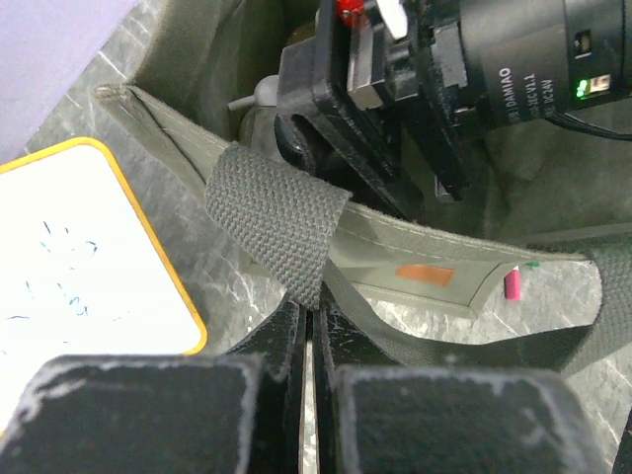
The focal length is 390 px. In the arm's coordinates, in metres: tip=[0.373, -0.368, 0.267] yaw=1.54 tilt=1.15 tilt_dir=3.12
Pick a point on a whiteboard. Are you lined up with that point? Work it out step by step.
Whiteboard: pixel (79, 257)
Where the gripper would land if lowered vertically: (318, 288)
Gap right in the image ~ -0.203 m
Gap up in the image ~ 0.052 m
Image right, in the arm's axes = (cos(yaw), sin(yaw)) = (cos(1.54), sin(1.54)) = (0.031, 1.000)
Image up, in the arm's axes = (-sin(yaw), cos(yaw)) = (-1.000, 0.031)
Move = gap right * image right + gap up * image up = -0.203 * (0.031, 1.000) + 0.052 * (-1.000, 0.031) = (-0.058, -0.201) m
Target = tip + move = (0.373, -0.368) + (-0.058, -0.201) = (0.315, -0.569) m
Length of the move = sqrt((-0.058)**2 + (-0.201)**2) = 0.209 m
Lined up (within 0.02 m)? 0.209 >= 0.02, so no
